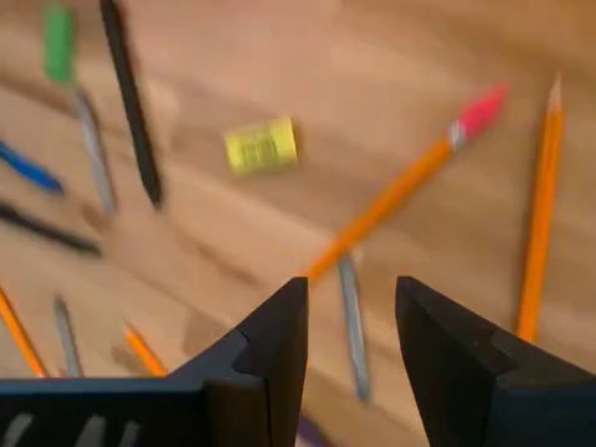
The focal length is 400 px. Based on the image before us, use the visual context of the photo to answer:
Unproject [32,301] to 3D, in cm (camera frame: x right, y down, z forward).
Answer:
(-23.3, 6.9, 36.5)

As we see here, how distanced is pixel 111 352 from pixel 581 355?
32.6 cm

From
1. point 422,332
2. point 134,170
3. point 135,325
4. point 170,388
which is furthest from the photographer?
point 135,325

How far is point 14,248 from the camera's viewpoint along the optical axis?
36.2 cm

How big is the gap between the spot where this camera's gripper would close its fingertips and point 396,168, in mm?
115

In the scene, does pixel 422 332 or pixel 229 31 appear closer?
pixel 422 332

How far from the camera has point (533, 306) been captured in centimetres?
18.7

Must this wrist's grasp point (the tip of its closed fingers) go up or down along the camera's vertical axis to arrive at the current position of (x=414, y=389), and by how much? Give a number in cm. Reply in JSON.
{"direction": "down", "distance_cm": 1.9}

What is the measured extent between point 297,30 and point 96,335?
283 millimetres

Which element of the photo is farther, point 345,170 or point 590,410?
point 345,170

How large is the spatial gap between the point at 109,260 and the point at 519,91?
292 millimetres

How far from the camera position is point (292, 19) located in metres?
0.22

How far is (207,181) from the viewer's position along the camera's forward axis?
26.0 centimetres

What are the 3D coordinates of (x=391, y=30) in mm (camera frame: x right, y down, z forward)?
(46, -95, 196)

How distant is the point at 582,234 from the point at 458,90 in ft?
0.29

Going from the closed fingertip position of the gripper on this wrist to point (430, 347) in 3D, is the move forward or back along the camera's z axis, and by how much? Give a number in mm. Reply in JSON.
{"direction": "back", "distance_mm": 28}

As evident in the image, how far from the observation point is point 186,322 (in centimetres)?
29.1

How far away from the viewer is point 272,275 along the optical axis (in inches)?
9.93

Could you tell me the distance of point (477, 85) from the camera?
0.18 meters

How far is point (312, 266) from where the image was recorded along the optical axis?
239 mm

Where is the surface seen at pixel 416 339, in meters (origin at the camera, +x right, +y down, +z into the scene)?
(0.026, 0.026, 0.088)

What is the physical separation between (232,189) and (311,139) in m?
0.06

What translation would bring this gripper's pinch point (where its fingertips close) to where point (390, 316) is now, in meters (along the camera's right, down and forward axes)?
(0.036, 0.033, 0.115)

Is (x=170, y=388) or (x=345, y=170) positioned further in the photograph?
(x=345, y=170)

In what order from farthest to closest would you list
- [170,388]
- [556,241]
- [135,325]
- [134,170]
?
[135,325]
[134,170]
[556,241]
[170,388]

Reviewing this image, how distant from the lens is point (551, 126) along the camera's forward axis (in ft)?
0.56

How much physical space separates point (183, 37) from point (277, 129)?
0.09 metres
